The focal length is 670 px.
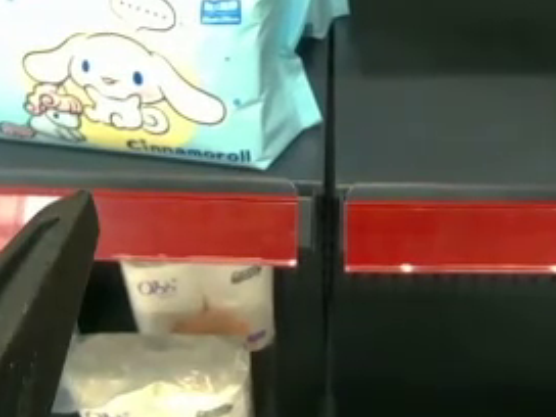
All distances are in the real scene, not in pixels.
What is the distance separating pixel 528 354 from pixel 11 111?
0.621 m

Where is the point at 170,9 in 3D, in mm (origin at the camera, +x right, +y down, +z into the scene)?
(-50, -93, 321)

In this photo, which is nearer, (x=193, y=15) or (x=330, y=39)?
(x=193, y=15)

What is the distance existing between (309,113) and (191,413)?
310 mm

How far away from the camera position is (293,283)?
32.46 inches

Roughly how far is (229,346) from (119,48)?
12.86 inches

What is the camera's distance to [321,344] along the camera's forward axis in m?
0.767

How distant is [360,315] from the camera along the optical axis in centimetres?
79.7

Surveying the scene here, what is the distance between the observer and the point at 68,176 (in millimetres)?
370

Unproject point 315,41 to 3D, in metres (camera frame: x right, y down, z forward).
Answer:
(0.027, -0.119, 0.489)

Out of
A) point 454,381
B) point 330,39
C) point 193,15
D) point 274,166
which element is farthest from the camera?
point 454,381

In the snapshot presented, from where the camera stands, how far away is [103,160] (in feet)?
1.243

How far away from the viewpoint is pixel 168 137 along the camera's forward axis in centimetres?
36.1

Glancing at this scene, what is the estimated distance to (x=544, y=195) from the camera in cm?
35.6

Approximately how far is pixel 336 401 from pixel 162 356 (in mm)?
233

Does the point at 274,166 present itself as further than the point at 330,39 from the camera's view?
No

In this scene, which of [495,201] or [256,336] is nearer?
[495,201]

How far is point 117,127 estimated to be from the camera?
0.364m

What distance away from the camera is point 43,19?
33.7cm

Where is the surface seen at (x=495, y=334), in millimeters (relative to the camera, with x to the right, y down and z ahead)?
(256, 148, 777)

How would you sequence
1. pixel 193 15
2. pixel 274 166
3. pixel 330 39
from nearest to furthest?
pixel 193 15 < pixel 274 166 < pixel 330 39

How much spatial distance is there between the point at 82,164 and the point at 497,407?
0.541 meters

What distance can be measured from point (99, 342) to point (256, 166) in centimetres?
29.9
